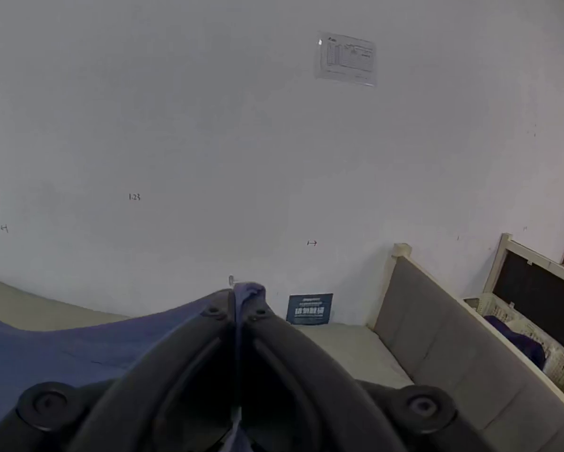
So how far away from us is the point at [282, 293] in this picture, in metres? approximately 0.988 metres
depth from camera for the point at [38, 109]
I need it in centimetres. approximately 59.9 centimetres
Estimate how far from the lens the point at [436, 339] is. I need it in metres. approximately 0.672 metres
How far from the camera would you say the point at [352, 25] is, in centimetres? approximately 70.8 centimetres
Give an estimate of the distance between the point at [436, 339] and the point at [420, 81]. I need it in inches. approximately 33.7 inches
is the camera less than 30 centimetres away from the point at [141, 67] no
